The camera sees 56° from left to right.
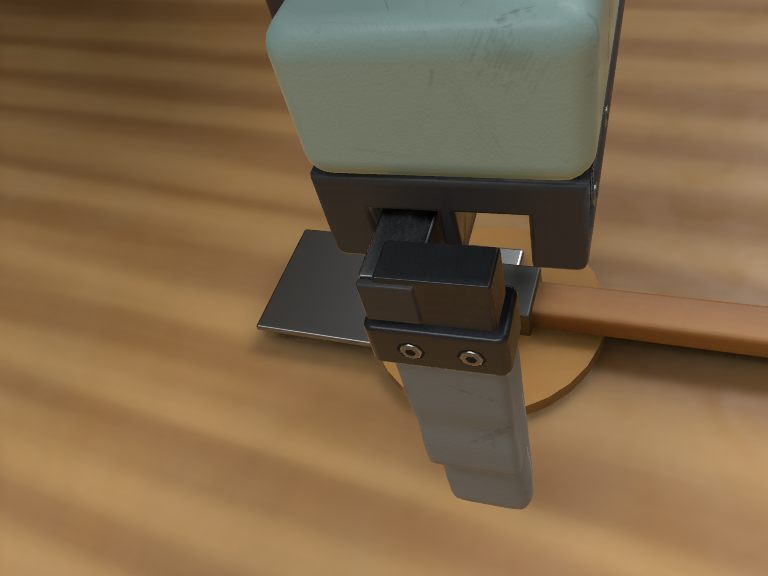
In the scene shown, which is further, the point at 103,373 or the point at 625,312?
the point at 103,373

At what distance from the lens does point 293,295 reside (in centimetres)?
30.3

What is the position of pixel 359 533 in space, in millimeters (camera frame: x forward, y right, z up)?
(242, -8, -82)

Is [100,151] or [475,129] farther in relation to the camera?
[100,151]

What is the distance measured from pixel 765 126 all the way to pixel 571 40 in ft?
0.905

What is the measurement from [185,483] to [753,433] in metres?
0.198

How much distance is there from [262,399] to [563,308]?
121 mm

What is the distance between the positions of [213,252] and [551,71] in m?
0.271

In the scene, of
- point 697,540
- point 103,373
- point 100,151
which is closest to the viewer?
point 697,540

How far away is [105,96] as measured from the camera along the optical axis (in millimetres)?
458

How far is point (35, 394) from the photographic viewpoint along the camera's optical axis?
1.022 ft

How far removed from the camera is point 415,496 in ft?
0.807

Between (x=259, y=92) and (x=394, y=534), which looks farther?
(x=259, y=92)

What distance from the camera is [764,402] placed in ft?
0.792

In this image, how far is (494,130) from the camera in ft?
0.342

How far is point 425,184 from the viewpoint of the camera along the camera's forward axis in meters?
0.117

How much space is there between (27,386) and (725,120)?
0.333 m

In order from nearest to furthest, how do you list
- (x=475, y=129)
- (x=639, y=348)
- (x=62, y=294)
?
(x=475, y=129), (x=639, y=348), (x=62, y=294)

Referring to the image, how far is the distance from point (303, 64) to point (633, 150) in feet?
0.850

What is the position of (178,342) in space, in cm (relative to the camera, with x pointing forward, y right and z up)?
(31.3, -8.9, -2.4)

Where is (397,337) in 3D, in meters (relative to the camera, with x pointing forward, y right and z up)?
(0.126, 0.002, -0.009)

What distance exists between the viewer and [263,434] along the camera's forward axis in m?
0.274

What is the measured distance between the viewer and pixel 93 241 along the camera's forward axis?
0.369 metres
